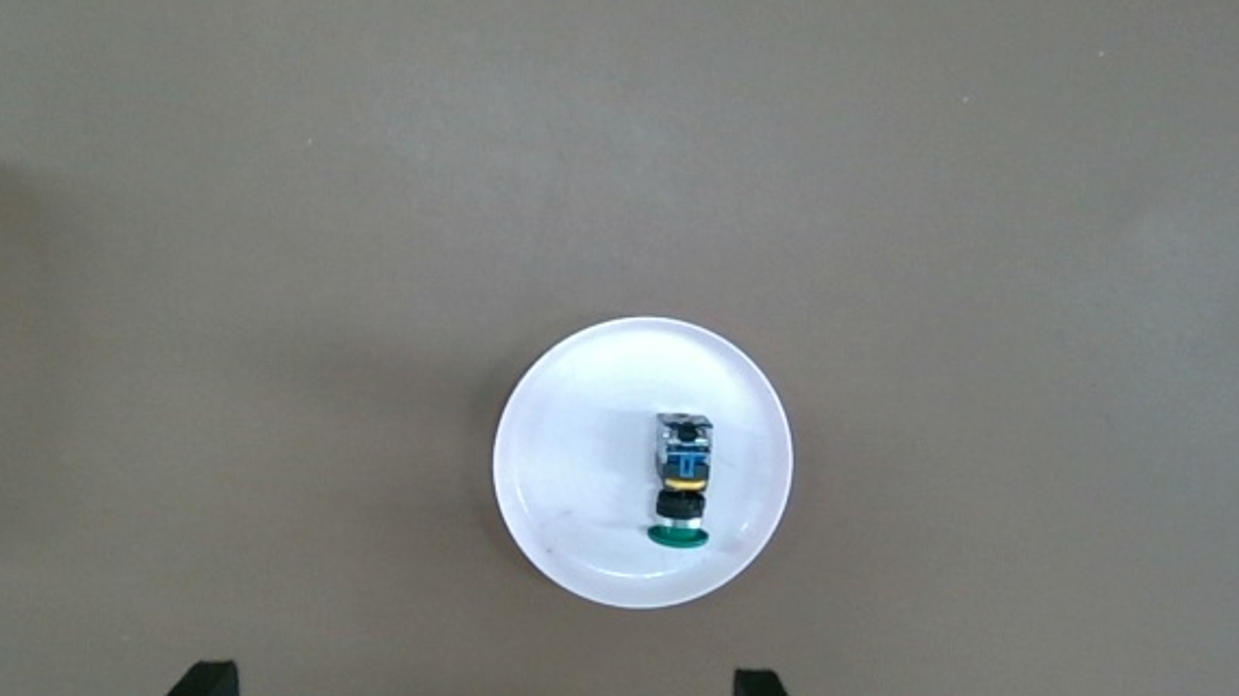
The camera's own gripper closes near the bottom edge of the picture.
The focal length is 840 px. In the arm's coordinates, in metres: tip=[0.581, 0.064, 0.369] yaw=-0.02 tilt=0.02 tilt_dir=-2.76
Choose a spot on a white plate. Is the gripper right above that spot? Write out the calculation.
White plate: pixel (566, 423)
Spot straight below the gripper: (534, 405)
Error right in the image ~ 0.019 m
Error up in the image ~ -0.012 m
Image right, in the arm's axes = (cos(yaw), sin(yaw)) = (cos(-0.02), sin(-0.02)) = (1.000, -0.020)
Image up, in the arm's axes = (-sin(yaw), cos(yaw)) = (0.020, 1.000)
Move = error right * image right + error up * image up = 0.019 * (1.000, -0.020) + (-0.012) * (0.020, 1.000) = (0.019, -0.012) m
Target = tip + move = (0.581, 0.064) + (0.019, -0.012) = (0.600, 0.052) m
Distance to move = sqrt(0.019**2 + (-0.012)**2) = 0.022 m
Lined up (within 0.02 m)? 0.022 >= 0.02, so no
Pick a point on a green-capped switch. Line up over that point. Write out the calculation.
Green-capped switch: pixel (681, 477)
Spot straight below the gripper: (534, 405)
Error right in the image ~ 0.088 m
Error up in the image ~ -0.040 m
Image right, in the arm's axes = (cos(yaw), sin(yaw)) = (cos(-0.02), sin(-0.02)) = (1.000, -0.020)
Image up, in the arm's axes = (-sin(yaw), cos(yaw)) = (0.020, 1.000)
Move = error right * image right + error up * image up = 0.088 * (1.000, -0.020) + (-0.040) * (0.020, 1.000) = (0.087, -0.042) m
Target = tip + move = (0.581, 0.064) + (0.087, -0.042) = (0.668, 0.022) m
Distance to move = sqrt(0.087**2 + (-0.042)**2) = 0.097 m
Lined up to begin with (within 0.02 m)? 0.097 >= 0.02, so no
